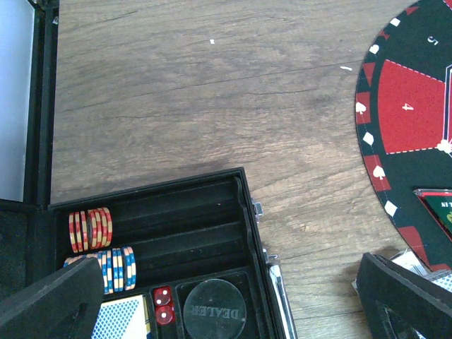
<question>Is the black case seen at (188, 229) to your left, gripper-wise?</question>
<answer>yes</answer>
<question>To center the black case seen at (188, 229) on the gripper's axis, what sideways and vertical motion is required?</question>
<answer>left by 4.3 centimetres, then down by 10.7 centimetres</answer>
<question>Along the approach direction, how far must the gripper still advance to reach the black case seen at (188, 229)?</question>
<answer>16.9 centimetres</answer>
